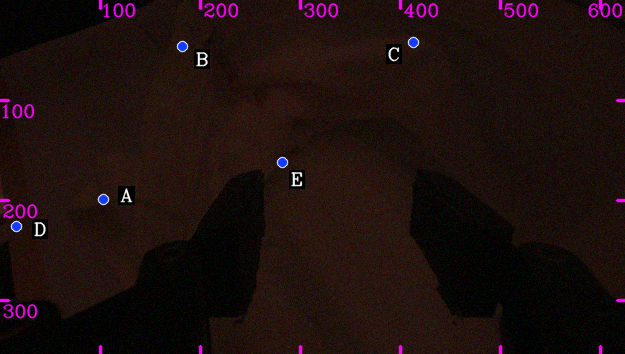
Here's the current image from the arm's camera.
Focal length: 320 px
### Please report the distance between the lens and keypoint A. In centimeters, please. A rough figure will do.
Somewhere near 15 centimeters.

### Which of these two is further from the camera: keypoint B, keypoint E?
Keypoint E is the more distant one.

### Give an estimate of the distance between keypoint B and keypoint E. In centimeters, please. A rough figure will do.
approx 10 centimeters

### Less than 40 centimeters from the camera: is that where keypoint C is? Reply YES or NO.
YES.

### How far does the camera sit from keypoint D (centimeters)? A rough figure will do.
25 centimeters from the camera.

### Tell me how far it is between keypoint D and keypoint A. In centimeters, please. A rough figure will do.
Estimated: 16 centimeters.

